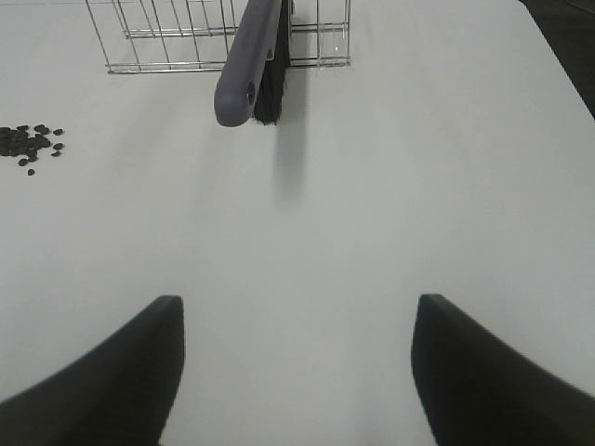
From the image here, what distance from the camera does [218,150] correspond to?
0.480m

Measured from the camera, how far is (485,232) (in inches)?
15.88

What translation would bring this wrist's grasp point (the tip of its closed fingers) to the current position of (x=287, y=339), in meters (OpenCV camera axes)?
(-0.008, 0.068, 0.229)

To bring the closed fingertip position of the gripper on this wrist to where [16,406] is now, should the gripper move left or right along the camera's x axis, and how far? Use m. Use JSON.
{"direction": "left", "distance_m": 0.042}

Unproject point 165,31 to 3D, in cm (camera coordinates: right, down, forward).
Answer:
(-17.6, -23.5, 62.5)

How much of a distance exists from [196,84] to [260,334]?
32.7 centimetres

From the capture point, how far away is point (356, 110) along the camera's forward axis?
0.512 m

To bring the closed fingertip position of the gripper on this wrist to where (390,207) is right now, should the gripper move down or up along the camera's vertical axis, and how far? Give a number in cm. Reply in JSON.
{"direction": "up", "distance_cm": 3.1}

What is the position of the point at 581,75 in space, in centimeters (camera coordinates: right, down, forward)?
(102.0, -47.2, 168.8)

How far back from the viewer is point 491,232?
0.403 m

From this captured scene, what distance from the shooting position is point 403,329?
351mm

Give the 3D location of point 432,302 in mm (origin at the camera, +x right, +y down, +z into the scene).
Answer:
(32, 23, 111)

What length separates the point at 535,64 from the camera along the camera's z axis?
54.9 cm

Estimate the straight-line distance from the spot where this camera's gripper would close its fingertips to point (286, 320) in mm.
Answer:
246

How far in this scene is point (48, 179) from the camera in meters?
0.461

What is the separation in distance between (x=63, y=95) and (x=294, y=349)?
410mm

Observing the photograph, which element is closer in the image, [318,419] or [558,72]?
[318,419]

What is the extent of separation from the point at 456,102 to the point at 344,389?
0.336 meters

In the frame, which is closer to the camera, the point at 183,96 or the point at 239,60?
the point at 239,60

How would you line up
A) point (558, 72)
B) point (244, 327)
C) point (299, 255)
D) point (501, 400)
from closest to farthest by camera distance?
point (501, 400) → point (244, 327) → point (299, 255) → point (558, 72)

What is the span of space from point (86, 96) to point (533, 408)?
57.1 centimetres

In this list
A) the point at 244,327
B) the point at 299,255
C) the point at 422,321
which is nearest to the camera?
the point at 422,321

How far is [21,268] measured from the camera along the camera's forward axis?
15.63 inches

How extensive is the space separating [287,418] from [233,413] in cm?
3.7

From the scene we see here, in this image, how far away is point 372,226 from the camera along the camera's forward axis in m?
0.412

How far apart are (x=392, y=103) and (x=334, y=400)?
32.5cm
